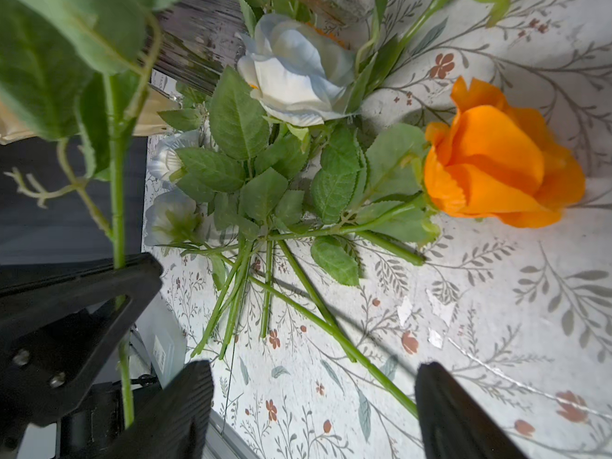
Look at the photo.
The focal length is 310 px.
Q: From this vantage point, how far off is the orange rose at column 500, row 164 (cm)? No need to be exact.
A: approximately 13cm
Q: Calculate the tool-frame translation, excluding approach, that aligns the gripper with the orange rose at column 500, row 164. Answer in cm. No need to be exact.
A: right by 7cm, up by 4cm
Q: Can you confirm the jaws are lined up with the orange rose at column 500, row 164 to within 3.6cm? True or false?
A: false
